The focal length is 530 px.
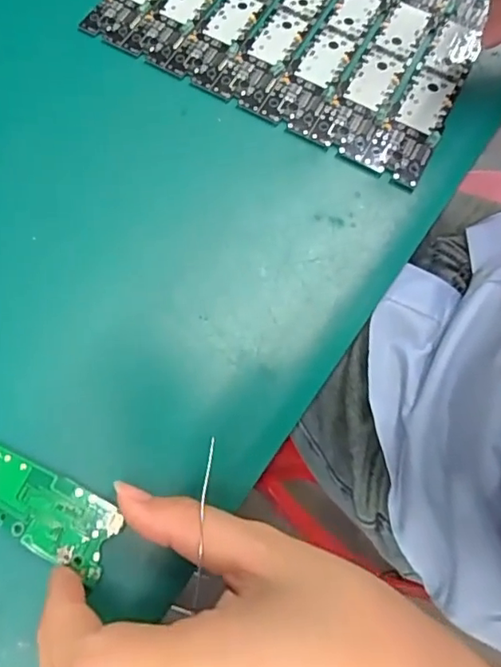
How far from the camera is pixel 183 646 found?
0.533 feet

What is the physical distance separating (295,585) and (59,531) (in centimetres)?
8.7

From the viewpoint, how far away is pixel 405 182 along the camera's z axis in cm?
26.3

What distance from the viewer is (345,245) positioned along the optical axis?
25.7 centimetres

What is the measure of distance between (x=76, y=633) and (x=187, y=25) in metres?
0.275

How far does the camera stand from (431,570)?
0.428 m

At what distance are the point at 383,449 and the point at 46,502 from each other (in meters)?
0.268

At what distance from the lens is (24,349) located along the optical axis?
24.1 centimetres

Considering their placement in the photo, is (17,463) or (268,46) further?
(268,46)

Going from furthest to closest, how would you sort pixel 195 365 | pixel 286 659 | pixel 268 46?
1. pixel 268 46
2. pixel 195 365
3. pixel 286 659

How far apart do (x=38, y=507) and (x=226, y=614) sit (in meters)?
0.083

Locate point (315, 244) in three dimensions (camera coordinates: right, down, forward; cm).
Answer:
(2.9, -4.6, 25.6)

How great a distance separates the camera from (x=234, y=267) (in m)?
0.261

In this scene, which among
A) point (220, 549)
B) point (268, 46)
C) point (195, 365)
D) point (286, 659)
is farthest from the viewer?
point (268, 46)

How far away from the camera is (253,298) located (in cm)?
25.6

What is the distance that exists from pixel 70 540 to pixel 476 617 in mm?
306

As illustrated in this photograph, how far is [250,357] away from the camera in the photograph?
0.818 ft

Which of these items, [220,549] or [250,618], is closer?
[250,618]

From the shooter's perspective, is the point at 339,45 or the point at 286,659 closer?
the point at 286,659

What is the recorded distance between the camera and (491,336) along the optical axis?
36.9 centimetres

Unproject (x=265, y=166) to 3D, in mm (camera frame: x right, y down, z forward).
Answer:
(6, -88, 264)

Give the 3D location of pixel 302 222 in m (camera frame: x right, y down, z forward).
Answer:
(0.023, -0.057, 0.257)

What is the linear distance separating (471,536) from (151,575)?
0.249 metres
